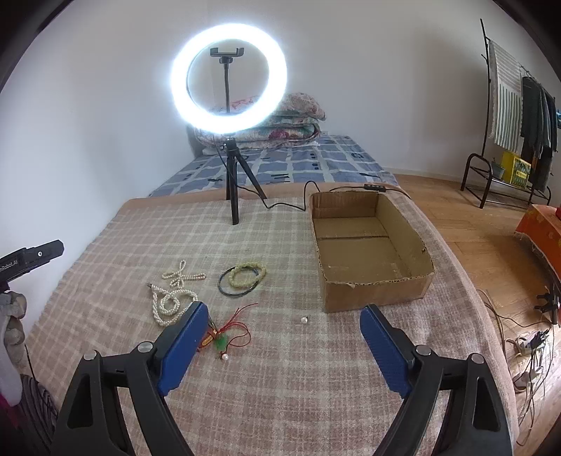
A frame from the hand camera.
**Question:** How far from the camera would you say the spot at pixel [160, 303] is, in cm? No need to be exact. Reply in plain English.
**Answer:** From the lens, the spot at pixel [160, 303] is about 31 centimetres away.

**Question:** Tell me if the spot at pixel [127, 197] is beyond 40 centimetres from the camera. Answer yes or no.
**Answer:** yes

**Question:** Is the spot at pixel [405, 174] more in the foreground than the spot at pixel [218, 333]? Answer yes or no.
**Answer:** no

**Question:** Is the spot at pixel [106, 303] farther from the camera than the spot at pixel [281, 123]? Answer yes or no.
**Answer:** no

